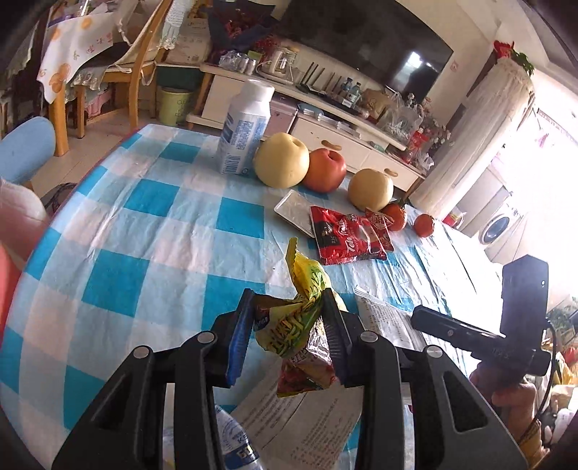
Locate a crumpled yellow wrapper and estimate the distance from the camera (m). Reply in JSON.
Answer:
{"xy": [299, 318], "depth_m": 0.105}

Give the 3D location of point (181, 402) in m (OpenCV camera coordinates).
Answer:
(-0.031, 0.046, 0.044)

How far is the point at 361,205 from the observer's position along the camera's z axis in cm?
37.1

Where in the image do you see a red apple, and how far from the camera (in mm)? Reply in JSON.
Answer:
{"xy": [325, 169], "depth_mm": 325}

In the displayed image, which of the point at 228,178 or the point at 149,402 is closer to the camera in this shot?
the point at 149,402

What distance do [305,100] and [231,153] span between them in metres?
1.127

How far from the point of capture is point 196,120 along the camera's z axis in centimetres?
111.9

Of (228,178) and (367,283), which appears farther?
(228,178)

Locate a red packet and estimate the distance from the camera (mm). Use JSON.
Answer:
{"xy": [343, 235], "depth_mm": 288}

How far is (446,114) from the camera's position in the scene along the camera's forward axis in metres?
1.375

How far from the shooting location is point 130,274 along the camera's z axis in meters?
0.154

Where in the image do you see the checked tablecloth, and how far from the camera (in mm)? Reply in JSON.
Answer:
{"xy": [144, 231], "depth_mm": 186}

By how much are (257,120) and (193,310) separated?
0.225 metres

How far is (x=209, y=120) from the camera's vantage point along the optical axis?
3.734 ft

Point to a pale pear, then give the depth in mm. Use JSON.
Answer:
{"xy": [282, 161], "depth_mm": 279}

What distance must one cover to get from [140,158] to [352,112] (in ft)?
4.538

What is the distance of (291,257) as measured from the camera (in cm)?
12.1

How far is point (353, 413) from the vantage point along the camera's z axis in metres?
0.132

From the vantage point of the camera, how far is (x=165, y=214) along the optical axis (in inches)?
8.33

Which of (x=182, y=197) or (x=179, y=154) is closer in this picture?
(x=182, y=197)

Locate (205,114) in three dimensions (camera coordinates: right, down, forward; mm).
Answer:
(-506, -742, 1102)

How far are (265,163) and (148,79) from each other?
1.310m

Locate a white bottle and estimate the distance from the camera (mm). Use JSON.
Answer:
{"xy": [244, 128], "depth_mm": 249}
